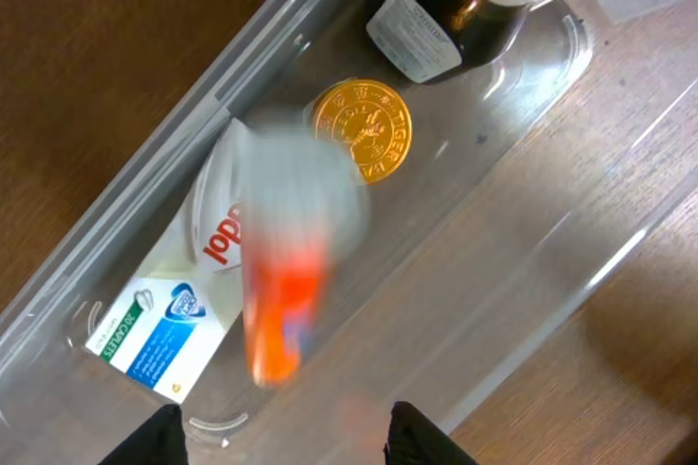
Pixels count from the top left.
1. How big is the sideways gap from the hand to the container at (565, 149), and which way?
right 0.145m
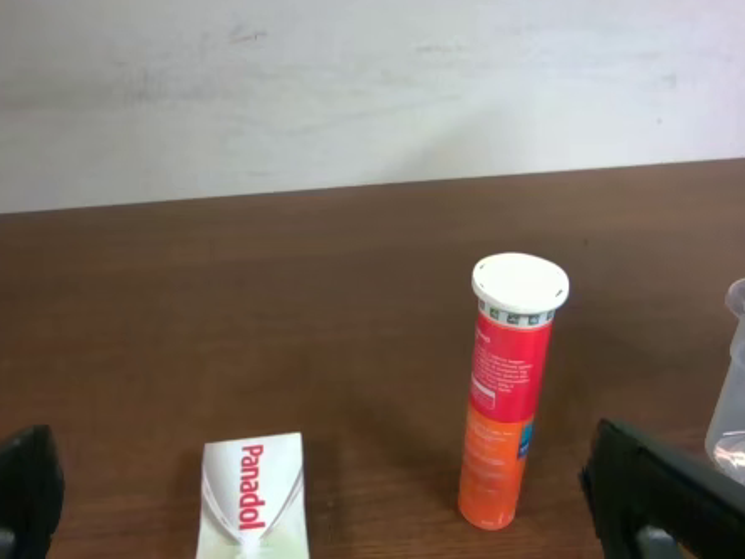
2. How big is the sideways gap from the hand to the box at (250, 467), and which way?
left 0.037m
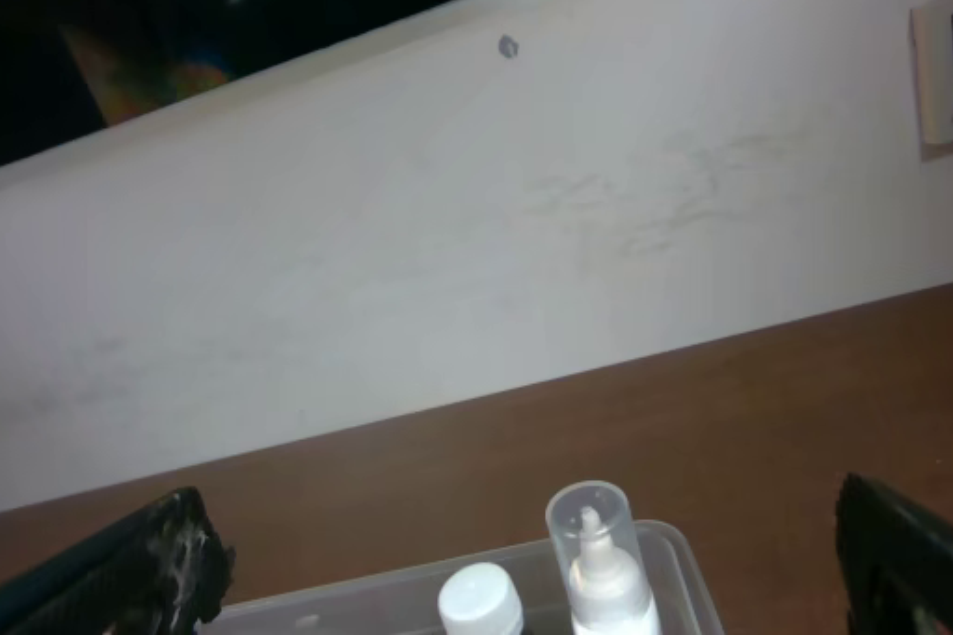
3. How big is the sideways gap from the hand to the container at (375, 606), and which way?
left 0.059m
